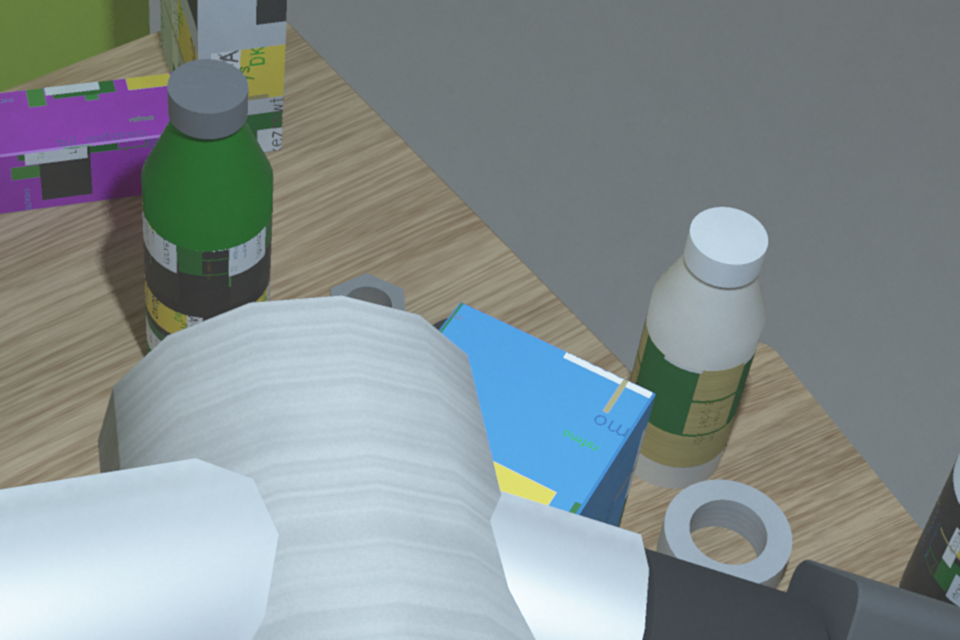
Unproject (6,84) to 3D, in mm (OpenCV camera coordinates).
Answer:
(-271, -135, 1138)

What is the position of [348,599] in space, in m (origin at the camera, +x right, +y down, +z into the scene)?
(-0.028, 0.060, 0.423)

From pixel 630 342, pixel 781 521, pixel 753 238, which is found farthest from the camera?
pixel 630 342

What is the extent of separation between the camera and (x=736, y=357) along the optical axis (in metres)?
0.78

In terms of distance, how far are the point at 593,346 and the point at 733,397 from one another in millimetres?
101

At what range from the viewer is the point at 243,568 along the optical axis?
424mm

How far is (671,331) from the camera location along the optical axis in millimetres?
771

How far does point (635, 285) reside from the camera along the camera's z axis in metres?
1.99

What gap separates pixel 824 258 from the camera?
2045 mm

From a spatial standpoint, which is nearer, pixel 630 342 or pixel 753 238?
pixel 753 238

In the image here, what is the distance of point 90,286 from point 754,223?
30.2cm

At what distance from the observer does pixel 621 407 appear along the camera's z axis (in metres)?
0.60

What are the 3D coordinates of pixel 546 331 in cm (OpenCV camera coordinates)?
(3.0, 0.5, 88.7)

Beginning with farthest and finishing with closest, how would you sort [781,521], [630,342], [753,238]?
1. [630,342]
2. [781,521]
3. [753,238]

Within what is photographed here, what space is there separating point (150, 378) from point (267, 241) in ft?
1.05

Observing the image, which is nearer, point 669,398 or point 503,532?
point 503,532

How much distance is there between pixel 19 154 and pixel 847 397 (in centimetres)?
119.8

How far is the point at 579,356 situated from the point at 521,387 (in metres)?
0.28

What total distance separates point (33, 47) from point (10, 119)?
0.842 ft

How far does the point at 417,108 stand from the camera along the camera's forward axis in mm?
2131

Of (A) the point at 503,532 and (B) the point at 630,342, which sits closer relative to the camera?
(A) the point at 503,532

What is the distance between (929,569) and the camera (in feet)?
2.39

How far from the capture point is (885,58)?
2.27 metres
